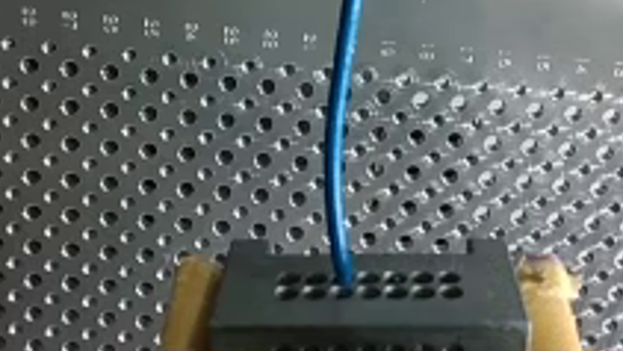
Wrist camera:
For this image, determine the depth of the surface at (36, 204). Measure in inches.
approximately 19.0 inches
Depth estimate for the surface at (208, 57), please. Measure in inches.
approximately 17.8 inches
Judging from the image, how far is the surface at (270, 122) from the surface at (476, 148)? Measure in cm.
approximately 11.0 centimetres
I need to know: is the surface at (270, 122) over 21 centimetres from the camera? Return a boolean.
true
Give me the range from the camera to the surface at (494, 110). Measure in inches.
approximately 18.0 inches
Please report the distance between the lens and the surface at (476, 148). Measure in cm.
approximately 46.2 centimetres
